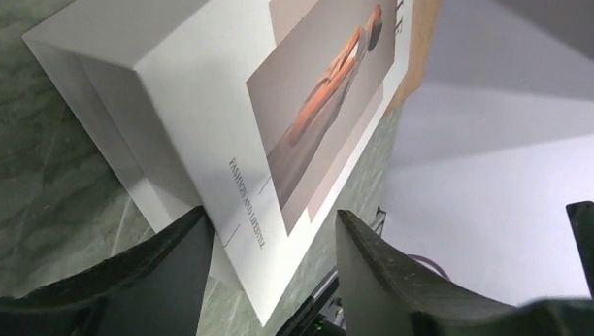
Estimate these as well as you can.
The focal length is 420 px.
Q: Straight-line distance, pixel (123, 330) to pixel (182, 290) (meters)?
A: 0.037 m.
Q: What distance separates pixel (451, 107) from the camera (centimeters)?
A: 58.2 cm.
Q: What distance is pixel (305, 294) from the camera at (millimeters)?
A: 420 mm.
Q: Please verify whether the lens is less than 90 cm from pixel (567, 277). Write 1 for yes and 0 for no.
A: 1
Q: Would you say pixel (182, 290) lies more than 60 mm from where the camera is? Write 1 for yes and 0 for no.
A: 1
